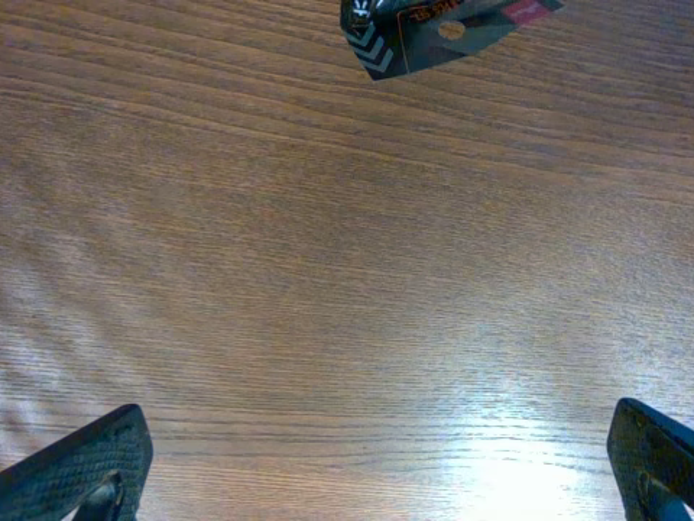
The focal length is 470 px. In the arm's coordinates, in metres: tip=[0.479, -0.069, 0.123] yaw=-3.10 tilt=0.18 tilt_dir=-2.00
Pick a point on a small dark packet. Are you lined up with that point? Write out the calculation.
Small dark packet: at (408, 35)
Where the gripper would land: (358, 250)
Gap right in the image: about 0.018 m
Gap up in the image: about 0.089 m
Image right, in the arm's axes = (cos(yaw), sin(yaw)) = (cos(-3.10), sin(-3.10)) = (-0.999, -0.042)
Image up, in the arm's axes = (-sin(yaw), cos(yaw)) = (0.042, -0.999)
Move = gap right * image right + gap up * image up = 0.018 * (-0.999, -0.042) + 0.089 * (0.042, -0.999) = (-0.014, -0.090) m
New position = tip + move = (0.479, -0.069) + (-0.014, -0.090) = (0.465, -0.159) m
Length of the move = sqrt((-0.014)^2 + (-0.090)^2) = 0.091 m
Lined up (within 0.02 m)? 0.091 >= 0.02, so no
